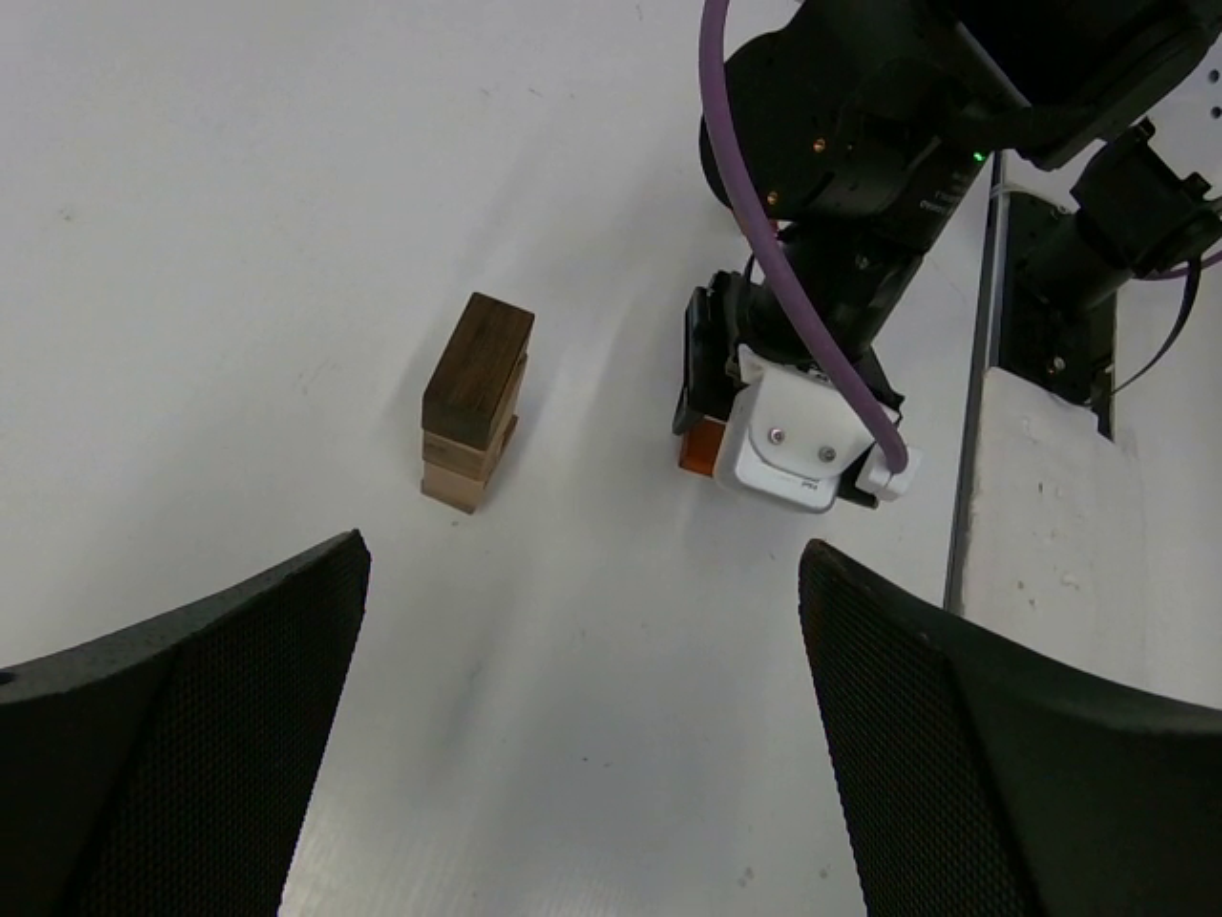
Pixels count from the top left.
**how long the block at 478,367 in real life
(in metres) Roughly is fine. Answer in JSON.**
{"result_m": 0.07}

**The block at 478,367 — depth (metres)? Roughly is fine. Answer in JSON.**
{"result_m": 0.32}

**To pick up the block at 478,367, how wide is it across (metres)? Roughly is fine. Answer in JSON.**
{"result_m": 0.03}

